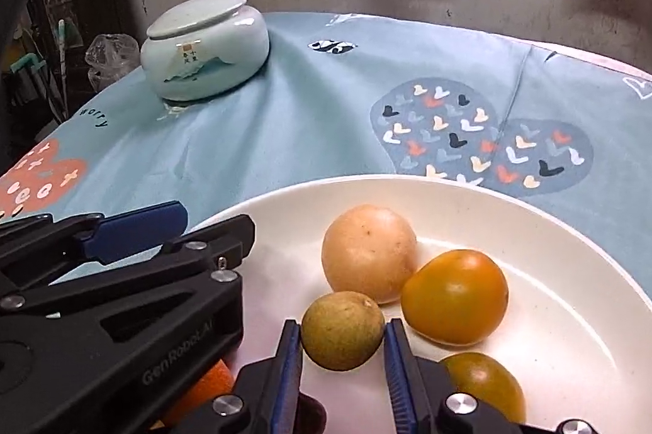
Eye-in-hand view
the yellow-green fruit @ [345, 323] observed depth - 11.0 cm
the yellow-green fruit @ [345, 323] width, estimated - 2.4 cm
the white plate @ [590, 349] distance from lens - 13.7 cm
